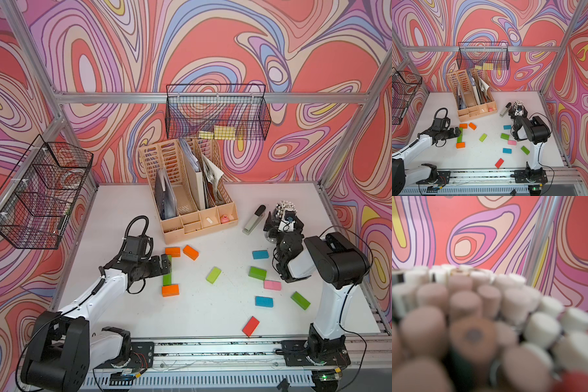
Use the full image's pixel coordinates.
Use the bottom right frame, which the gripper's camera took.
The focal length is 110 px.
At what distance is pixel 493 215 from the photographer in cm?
36.7

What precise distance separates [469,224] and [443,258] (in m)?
0.130

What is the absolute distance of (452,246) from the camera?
34.9 centimetres

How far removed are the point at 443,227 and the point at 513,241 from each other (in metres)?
0.248

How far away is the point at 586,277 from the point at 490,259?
0.848 feet

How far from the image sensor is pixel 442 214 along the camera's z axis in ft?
1.005

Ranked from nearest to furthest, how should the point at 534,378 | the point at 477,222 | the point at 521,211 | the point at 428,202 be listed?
the point at 534,378 → the point at 428,202 → the point at 477,222 → the point at 521,211

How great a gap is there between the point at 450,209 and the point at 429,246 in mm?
121

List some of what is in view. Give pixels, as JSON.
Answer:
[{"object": "pencil cup", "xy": [463, 301]}]

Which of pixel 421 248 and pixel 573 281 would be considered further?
pixel 573 281

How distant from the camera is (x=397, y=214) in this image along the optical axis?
0.258 meters

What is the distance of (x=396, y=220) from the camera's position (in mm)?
261

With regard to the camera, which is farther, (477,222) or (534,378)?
(477,222)

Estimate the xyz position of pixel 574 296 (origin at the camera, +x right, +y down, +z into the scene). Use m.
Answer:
(0.223, 0.005, 0.371)

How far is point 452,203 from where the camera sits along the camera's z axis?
308 mm

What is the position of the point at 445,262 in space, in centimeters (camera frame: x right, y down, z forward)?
(-15.4, -10.3, 35.8)

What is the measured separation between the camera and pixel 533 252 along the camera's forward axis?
44.5 cm

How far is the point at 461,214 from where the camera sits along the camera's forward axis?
1.079 feet
